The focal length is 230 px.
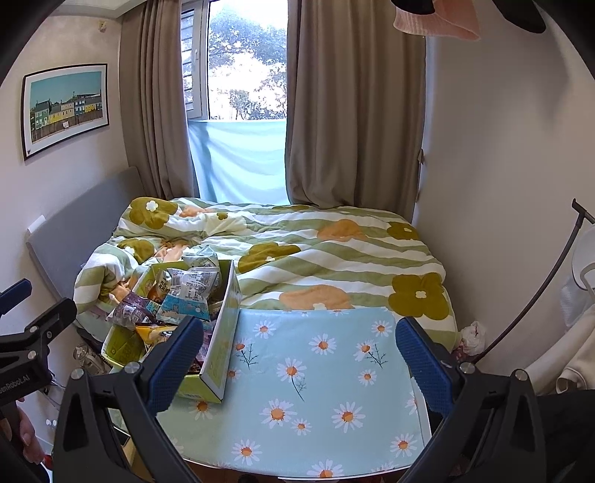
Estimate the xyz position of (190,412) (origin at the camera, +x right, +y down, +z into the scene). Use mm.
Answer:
(-214, 318, 333)

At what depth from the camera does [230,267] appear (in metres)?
0.51

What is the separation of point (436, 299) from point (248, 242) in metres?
0.92

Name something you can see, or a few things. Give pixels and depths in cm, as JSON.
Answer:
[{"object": "snack packets", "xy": [178, 298], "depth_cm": 38.4}, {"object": "box", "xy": [219, 356], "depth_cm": 37.3}, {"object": "cloth", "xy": [319, 371], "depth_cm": 43.1}]

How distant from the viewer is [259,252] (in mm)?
1065

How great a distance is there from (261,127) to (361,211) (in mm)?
901

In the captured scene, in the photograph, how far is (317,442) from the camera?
11.87 inches

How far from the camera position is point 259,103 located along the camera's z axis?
135.3cm

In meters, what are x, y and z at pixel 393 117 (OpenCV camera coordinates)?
(0.618, -0.880, 1.199)

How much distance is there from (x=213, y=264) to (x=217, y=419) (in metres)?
0.33

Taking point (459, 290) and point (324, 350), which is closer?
point (324, 350)

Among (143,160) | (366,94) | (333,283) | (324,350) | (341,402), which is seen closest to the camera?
(341,402)

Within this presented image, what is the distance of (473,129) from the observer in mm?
736

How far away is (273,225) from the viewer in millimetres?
1257

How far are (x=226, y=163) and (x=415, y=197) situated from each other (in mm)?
1413

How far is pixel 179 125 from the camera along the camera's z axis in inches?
48.04

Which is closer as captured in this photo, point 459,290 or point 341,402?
point 341,402

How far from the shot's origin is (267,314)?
0.56 m
